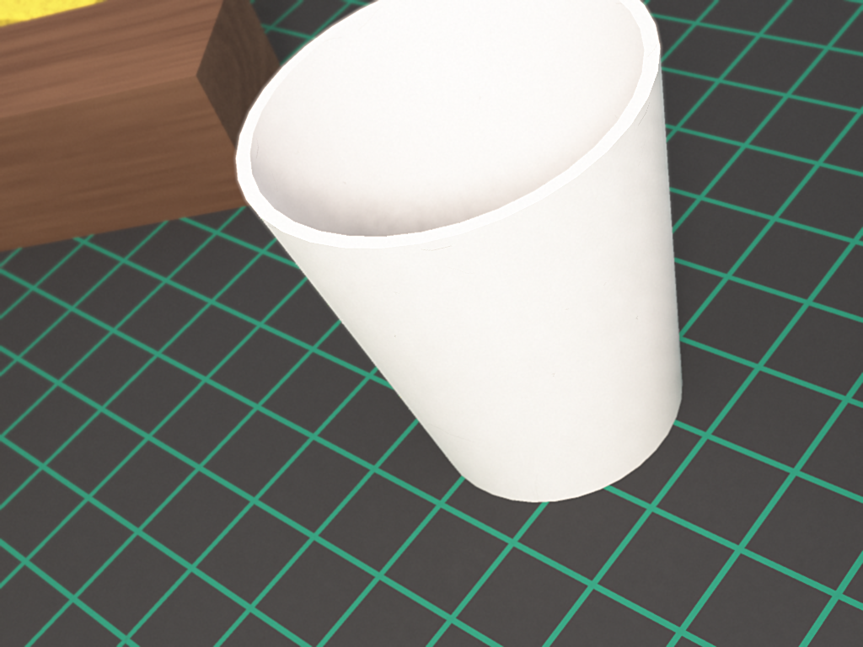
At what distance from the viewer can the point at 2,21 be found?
0.50 metres

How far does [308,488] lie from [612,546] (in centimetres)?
8.3

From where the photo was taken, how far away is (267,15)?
51.1 cm

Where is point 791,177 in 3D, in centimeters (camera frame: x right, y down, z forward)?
(9.7, -3.9, 35.9)

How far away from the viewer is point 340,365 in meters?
0.36

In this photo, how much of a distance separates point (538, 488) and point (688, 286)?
0.242 ft

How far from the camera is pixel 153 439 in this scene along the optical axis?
0.37 m

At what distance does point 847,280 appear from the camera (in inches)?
12.92

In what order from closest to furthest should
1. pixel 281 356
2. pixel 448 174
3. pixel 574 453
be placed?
pixel 574 453 → pixel 448 174 → pixel 281 356

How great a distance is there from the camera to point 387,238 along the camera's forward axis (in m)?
0.24

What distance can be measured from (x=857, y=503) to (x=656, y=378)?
0.164 feet

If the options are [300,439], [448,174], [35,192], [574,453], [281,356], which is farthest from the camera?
[35,192]

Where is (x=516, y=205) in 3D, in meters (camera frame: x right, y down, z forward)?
(0.015, -0.021, 0.235)

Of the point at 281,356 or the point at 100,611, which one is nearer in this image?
the point at 100,611

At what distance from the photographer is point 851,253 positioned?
0.33 meters

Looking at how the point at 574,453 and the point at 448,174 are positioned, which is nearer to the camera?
the point at 574,453

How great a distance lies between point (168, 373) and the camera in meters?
0.39

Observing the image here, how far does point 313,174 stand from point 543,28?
0.197 feet

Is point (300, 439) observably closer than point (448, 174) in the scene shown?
No

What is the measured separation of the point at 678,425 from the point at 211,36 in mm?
193

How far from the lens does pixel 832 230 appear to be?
1.120ft

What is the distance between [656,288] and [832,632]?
77 millimetres

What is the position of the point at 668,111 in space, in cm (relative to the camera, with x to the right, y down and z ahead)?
(7.0, -6.3, 39.5)
